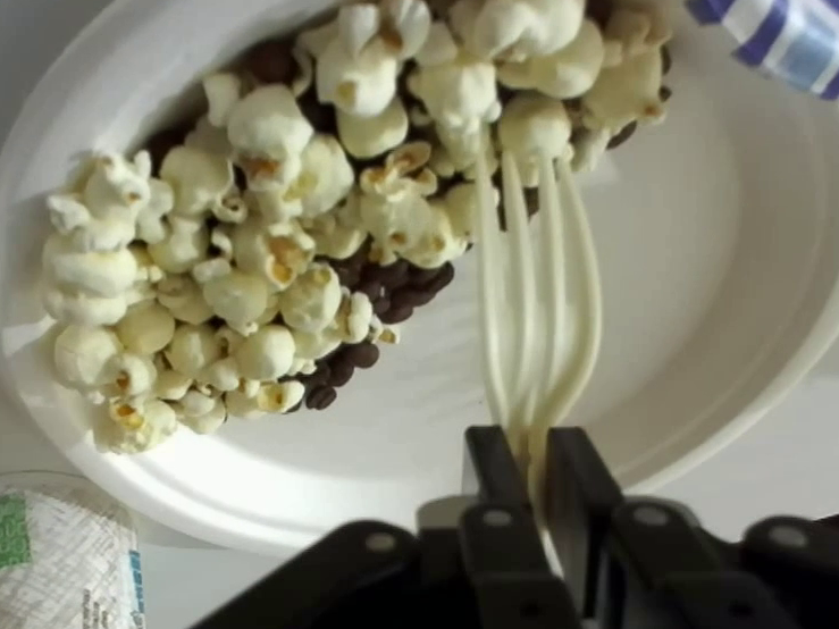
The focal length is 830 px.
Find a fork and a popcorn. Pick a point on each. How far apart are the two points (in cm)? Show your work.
Fork: pixel (538, 285), depth ~ 17.2 cm
Popcorn: pixel (266, 350), depth ~ 19.7 cm
Gap in the image plane ~ 6.1 cm
Depth gap = 19.7 - 17.2 = 2.5 cm
Total distance = sqrt(gap in the image plane**2 + depth gap**2) = sqrt(6.1**2 + 2.5**2) = 6.6 cm
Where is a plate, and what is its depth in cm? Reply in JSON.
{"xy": [745, 194], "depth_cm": 20.8}
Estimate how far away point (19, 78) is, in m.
0.165
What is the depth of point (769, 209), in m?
0.208
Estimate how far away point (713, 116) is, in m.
0.189
